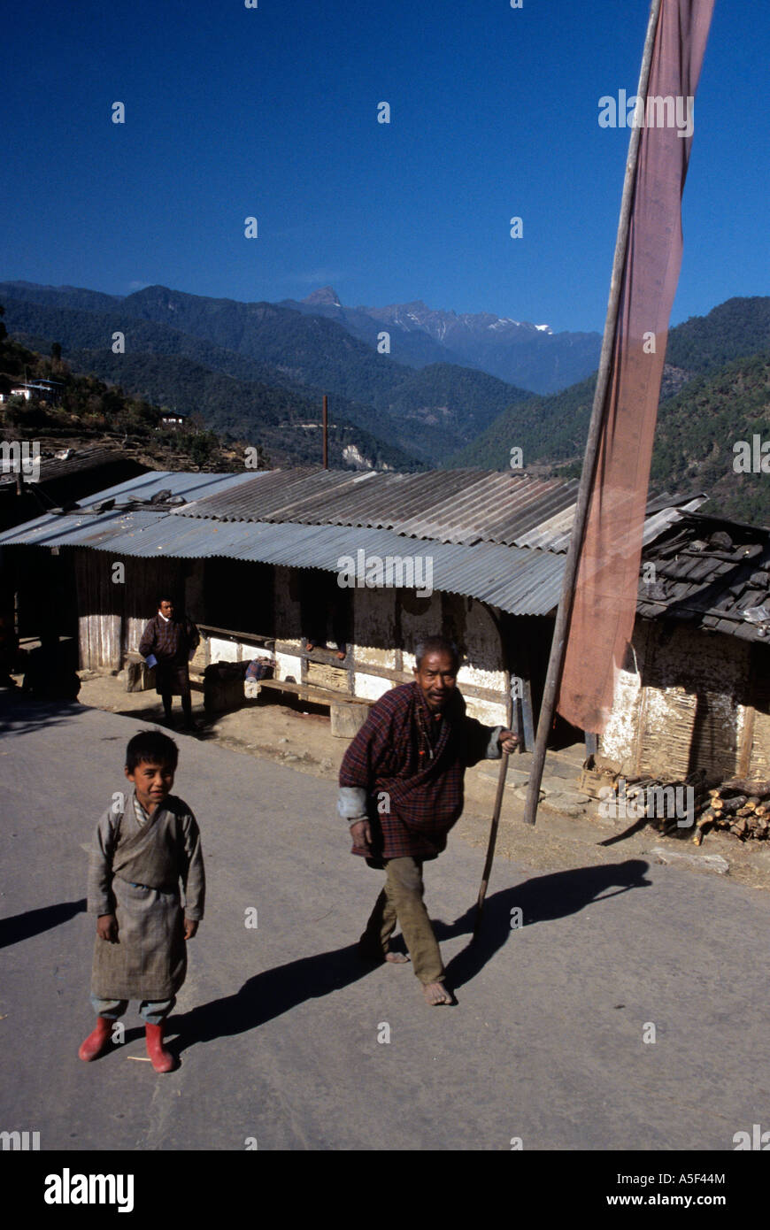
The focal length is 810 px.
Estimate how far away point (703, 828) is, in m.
7.480
